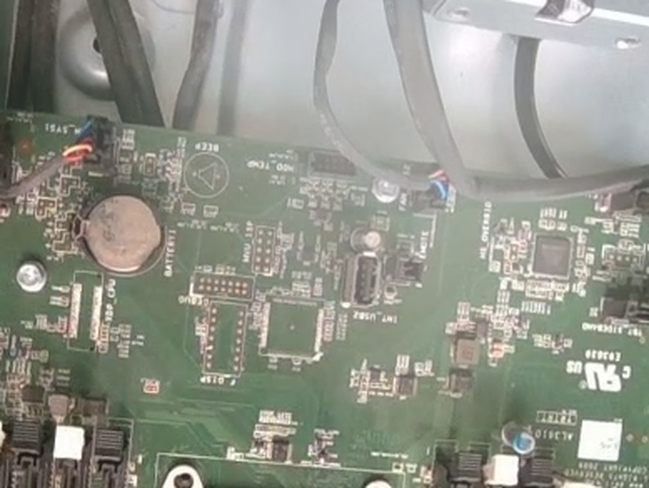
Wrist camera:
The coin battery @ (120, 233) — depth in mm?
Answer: About 175 millimeters.
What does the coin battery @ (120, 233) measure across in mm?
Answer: About 20 millimeters.
